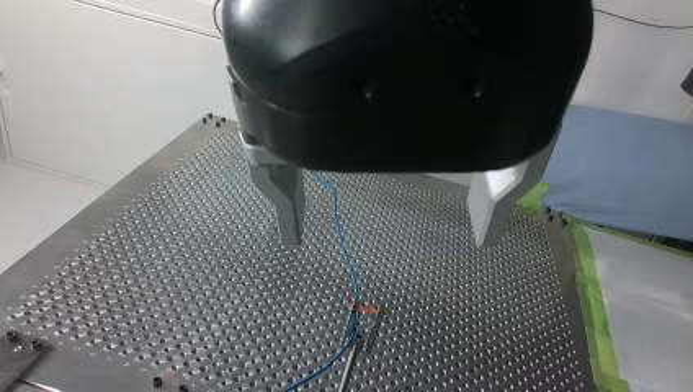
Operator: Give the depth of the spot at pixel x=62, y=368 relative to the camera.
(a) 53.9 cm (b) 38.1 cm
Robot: (a)
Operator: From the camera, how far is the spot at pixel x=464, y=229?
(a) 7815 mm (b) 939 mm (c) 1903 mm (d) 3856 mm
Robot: (b)
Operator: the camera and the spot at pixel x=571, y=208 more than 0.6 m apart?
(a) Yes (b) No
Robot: (a)
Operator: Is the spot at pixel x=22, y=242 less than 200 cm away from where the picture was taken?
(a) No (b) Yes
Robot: (b)
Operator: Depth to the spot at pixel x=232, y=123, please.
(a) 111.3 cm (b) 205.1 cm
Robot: (a)
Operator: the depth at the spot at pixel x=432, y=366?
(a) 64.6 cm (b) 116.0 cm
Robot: (a)
